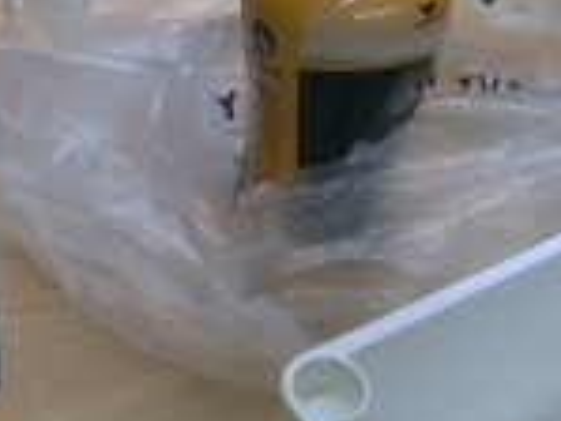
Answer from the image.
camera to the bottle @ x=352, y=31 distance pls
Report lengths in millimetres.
210 mm, roughly.
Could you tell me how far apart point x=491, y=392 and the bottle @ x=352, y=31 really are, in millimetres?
roughly 108 mm
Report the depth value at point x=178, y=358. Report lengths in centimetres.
Estimated at 25.2 cm.
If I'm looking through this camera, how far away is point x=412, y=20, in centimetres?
It's roughly 21.4 cm from the lens.
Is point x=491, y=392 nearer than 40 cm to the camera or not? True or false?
true
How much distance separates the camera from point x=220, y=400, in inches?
Somewhere near 10.5 in.
